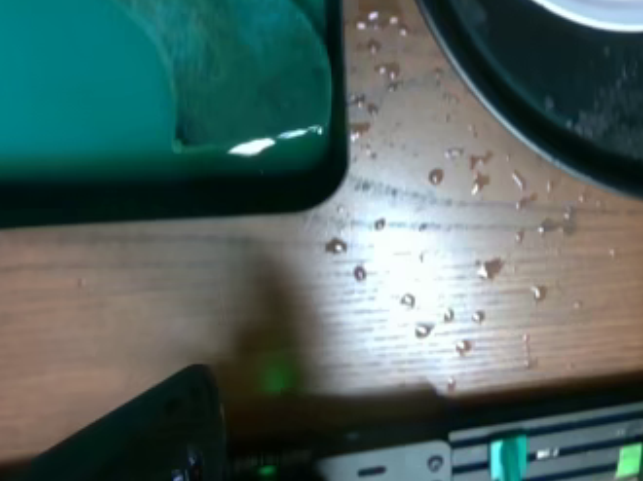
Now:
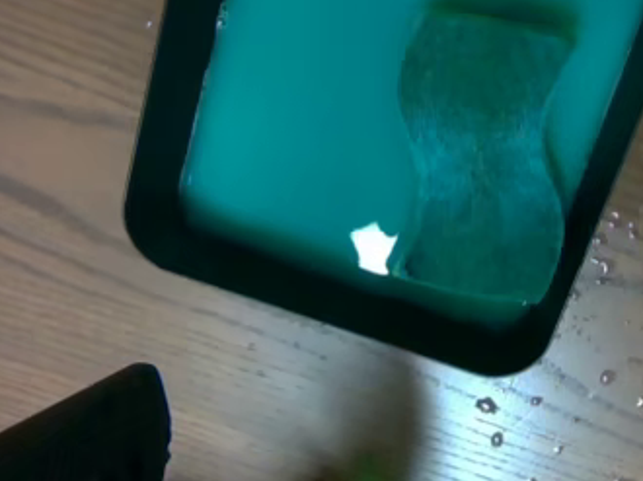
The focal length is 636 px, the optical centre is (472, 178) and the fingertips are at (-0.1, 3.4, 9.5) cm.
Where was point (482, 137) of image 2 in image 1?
out of view
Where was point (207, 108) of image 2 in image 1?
out of view
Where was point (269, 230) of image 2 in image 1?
[30, 158]
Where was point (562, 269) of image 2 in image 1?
[336, 85]
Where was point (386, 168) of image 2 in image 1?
[120, 46]
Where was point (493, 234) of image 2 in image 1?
[250, 74]
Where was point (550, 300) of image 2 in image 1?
[336, 119]
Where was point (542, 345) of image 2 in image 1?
[344, 165]
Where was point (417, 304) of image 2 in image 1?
[223, 173]
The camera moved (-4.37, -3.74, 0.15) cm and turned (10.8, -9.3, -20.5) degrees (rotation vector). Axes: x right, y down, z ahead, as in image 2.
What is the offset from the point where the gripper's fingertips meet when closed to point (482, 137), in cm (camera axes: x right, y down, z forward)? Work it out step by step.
In image 1: out of view, so can't triangulate
Depth: about 25.6 cm
Right of the camera = (x - centre x) * depth / focal length = (482 - 472) * 25.6 / 636 = 0.4 cm
Down from the camera = (y - centre y) * depth / focal length = (137 - 178) * 25.6 / 636 = -1.7 cm
From the fingertips = (right, down, depth) - fingertips = (0.4, -1.7, 25.6) - (-0.1, 3.4, 9.5) = (0.5, -5.1, 16.1) cm
Between the fingers? no
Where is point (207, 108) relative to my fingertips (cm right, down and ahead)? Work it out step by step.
In image 1: out of view, so can't triangulate
Depth: about 28.2 cm
Right of the camera = (x - centre x) * depth / focal length = (207 - 472) * 28.2 / 636 = -11.8 cm
Down from the camera = (y - centre y) * depth / focal length = (108 - 178) * 28.2 / 636 = -3.1 cm
From the fingertips = (right, down, depth) - fingertips = (-11.8, -3.1, 28.2) - (-0.1, 3.4, 9.5) = (-11.7, -6.5, 18.7) cm
Between the fingers? no
